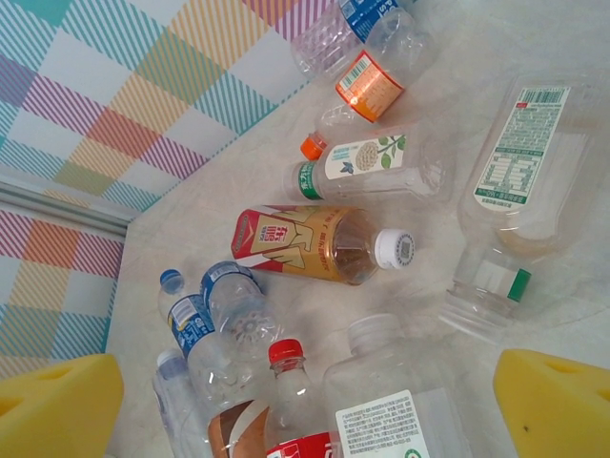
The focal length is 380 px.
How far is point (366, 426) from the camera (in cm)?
23.8
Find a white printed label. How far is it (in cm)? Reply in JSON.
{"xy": [377, 428], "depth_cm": 23.2}
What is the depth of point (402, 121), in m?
0.358
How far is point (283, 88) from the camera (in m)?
0.520
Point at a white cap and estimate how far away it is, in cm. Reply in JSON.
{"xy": [395, 245], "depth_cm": 26.9}
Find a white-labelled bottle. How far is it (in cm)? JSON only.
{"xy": [391, 407], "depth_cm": 22.9}
